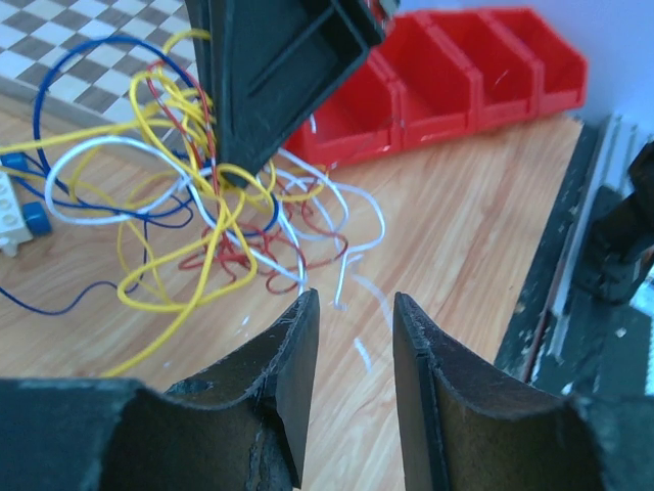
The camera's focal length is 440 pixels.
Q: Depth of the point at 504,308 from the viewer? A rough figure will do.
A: 0.45 m.
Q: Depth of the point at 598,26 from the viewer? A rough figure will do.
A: 0.65 m.
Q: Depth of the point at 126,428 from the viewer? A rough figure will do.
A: 0.03 m.
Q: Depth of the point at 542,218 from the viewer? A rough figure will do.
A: 0.54 m.
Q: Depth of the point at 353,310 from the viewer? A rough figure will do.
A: 0.41 m.
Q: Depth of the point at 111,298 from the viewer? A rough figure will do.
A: 0.37 m.
